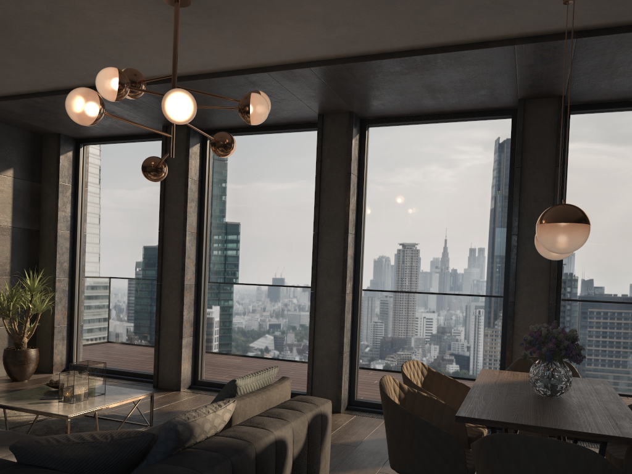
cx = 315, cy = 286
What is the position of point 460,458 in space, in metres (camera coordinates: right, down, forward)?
(0.69, 0.81, 2.59)

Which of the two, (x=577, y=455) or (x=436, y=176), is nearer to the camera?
(x=577, y=455)

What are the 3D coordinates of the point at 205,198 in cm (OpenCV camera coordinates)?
(-129, -103, 633)

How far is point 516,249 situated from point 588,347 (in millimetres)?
1113

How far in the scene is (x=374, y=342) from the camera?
18.5 feet

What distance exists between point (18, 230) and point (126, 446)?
18.0 ft

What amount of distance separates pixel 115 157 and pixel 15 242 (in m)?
1.60

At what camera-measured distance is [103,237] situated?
22.7 feet

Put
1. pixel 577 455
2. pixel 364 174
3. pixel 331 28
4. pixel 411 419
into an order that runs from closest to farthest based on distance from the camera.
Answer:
pixel 577 455, pixel 411 419, pixel 331 28, pixel 364 174

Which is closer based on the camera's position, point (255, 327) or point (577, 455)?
point (577, 455)

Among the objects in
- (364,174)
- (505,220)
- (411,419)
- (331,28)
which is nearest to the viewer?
(411,419)

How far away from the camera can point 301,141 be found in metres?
5.93

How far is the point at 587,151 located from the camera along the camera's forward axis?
491 cm

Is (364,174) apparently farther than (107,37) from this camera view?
Yes

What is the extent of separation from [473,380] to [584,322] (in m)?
1.13

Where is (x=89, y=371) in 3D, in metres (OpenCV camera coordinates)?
(-1.79, 0.67, 4.31)

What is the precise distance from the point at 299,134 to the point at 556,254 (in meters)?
3.50

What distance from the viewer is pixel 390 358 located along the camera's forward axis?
18.3 ft

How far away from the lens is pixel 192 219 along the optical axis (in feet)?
20.4

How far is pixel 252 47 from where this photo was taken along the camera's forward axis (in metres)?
4.10

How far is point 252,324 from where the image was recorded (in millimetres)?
6151

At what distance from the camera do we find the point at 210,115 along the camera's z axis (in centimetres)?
575

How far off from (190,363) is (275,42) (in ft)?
12.2
